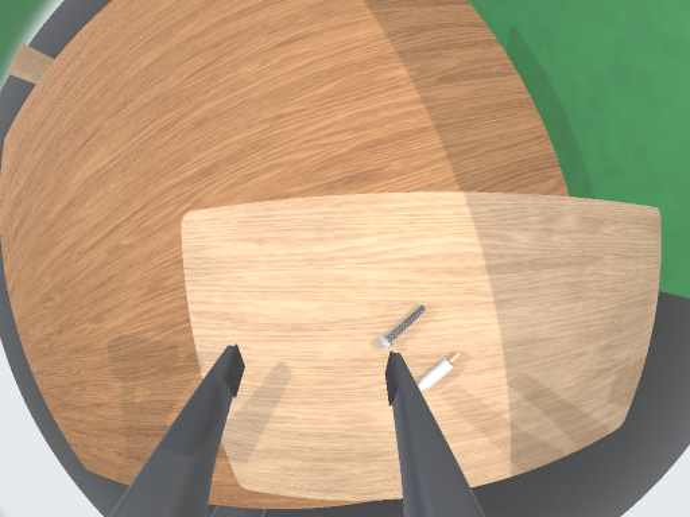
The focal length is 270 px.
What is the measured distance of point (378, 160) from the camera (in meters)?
0.18

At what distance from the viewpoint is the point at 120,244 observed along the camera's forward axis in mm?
199

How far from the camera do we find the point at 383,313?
186 millimetres

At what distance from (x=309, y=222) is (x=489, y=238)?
0.13m

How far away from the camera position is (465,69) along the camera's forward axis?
0.17 m

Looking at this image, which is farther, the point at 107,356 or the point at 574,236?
the point at 107,356

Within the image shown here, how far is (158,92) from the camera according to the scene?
185mm

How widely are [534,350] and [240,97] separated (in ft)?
1.06

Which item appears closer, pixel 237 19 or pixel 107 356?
pixel 237 19

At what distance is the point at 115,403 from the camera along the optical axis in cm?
21.9

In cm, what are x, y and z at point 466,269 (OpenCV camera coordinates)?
(8.7, 0.8, 18.1)

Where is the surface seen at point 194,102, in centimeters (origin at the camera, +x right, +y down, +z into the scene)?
(-13.2, -13.6, 18.4)

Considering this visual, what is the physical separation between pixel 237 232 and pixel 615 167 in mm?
647

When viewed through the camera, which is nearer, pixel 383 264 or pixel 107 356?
pixel 383 264

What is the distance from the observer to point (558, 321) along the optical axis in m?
0.18

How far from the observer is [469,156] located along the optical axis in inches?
6.91

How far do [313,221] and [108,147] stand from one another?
249mm
